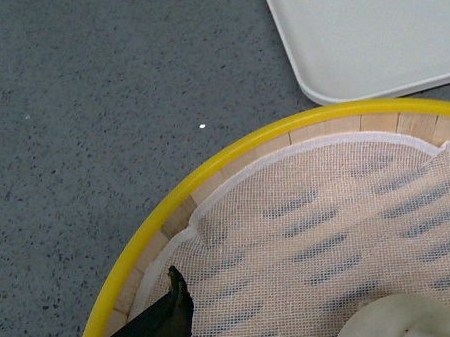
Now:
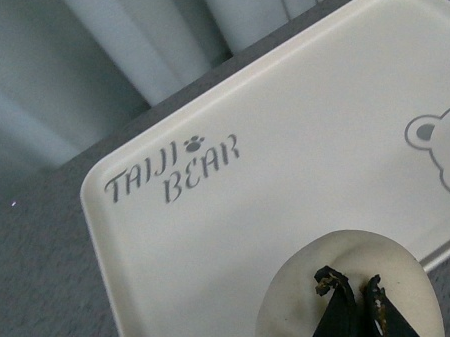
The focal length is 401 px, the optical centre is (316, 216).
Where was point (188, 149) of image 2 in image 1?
out of view
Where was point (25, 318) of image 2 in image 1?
[174, 13]
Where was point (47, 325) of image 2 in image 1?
[196, 21]
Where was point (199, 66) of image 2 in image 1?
out of view
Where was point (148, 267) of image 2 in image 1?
[303, 0]
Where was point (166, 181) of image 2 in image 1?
out of view
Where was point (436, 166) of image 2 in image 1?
out of view
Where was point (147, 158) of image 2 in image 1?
out of view
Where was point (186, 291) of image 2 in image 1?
[341, 21]
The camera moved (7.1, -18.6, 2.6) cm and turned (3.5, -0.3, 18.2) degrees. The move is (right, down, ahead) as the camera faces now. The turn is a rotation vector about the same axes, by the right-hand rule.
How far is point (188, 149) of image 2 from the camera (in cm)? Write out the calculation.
Match in image 1: out of view, so can't triangulate
Depth ≈ 37.1 cm
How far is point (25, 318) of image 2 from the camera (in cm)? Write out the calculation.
Match in image 1: (174, 13)
Lens distortion: too large to triangulate
Depth ≈ 31.7 cm
